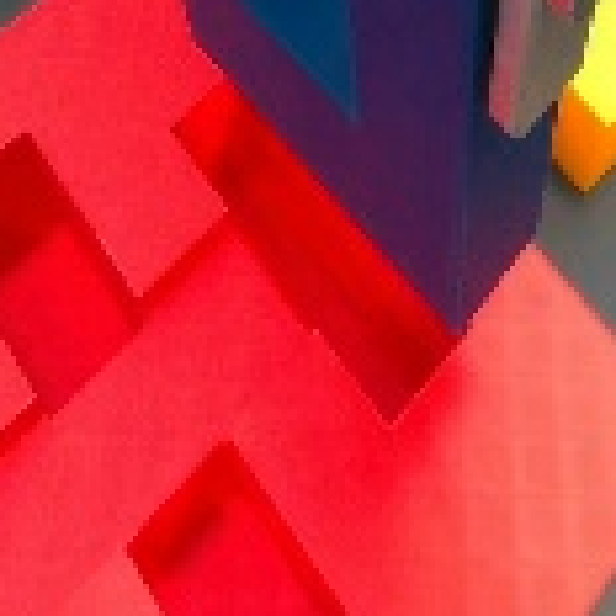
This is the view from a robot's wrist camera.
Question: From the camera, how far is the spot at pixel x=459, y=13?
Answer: 123 mm

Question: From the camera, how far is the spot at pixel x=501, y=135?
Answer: 153 mm

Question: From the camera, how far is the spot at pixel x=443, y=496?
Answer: 230 mm

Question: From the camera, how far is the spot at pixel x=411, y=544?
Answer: 226 mm

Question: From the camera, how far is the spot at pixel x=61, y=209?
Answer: 302 mm

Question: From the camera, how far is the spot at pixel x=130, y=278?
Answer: 256 mm

